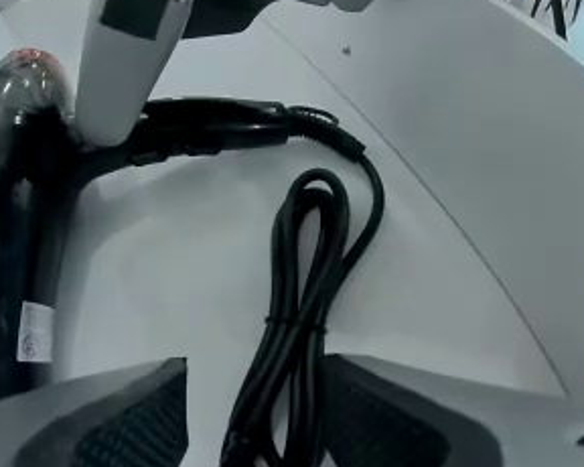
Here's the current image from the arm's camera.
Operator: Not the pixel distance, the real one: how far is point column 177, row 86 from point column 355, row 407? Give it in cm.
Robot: about 26.5 cm
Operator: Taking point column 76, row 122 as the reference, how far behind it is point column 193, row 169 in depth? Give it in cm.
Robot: about 8.0 cm
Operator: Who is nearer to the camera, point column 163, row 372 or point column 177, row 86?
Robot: point column 163, row 372
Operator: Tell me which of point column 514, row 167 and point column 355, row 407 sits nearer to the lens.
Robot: point column 355, row 407
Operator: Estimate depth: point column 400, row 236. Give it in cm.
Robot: about 18.0 cm
